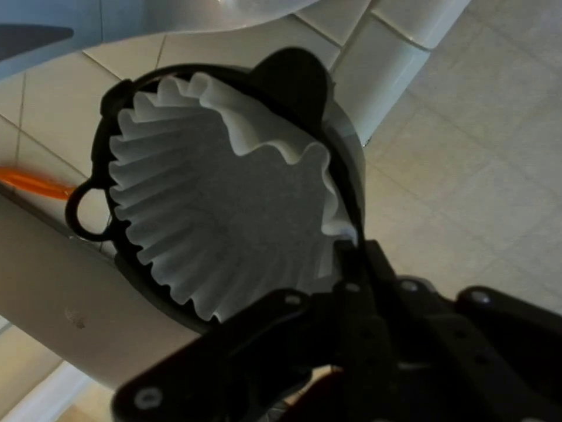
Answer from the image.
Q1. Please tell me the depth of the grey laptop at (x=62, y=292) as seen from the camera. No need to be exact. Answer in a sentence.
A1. The scene depth at the grey laptop at (x=62, y=292) is 468 millimeters.

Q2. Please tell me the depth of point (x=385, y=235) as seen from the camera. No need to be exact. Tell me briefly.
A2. The scene depth at point (x=385, y=235) is 1442 millimeters.

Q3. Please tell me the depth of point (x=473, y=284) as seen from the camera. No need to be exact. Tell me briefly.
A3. The scene depth at point (x=473, y=284) is 1403 millimeters.

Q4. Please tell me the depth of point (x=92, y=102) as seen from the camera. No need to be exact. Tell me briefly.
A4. The scene depth at point (x=92, y=102) is 351 millimeters.

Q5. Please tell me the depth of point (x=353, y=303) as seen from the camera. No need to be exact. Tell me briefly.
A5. The scene depth at point (x=353, y=303) is 117 millimeters.

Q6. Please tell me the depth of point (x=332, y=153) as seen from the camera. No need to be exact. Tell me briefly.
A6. The scene depth at point (x=332, y=153) is 160 millimeters.

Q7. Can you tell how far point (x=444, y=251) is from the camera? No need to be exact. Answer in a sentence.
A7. Relative to the camera, point (x=444, y=251) sits at a depth of 1387 millimeters.

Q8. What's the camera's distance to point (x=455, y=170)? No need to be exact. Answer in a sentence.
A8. In this image, the depth of point (x=455, y=170) is roughly 1249 millimeters.

